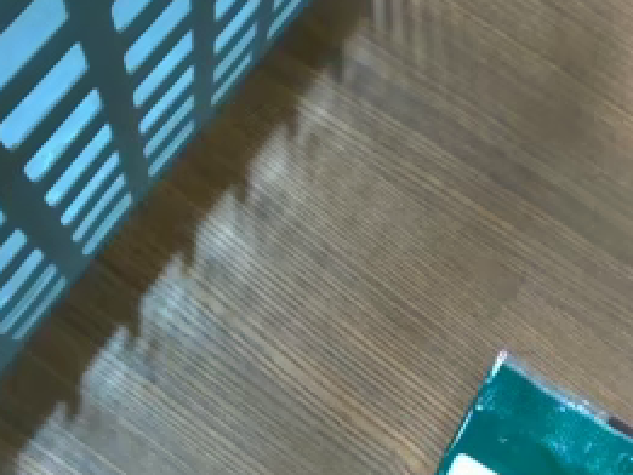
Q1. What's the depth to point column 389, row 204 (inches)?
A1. Approximately 13.8 inches

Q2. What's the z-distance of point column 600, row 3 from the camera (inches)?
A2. Approximately 15.3 inches

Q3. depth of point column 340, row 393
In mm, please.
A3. Approximately 325 millimeters

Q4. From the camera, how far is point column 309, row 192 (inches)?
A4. Approximately 13.8 inches

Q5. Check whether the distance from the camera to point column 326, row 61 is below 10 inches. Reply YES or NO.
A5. NO

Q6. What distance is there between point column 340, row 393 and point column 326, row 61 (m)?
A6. Approximately 0.154 meters

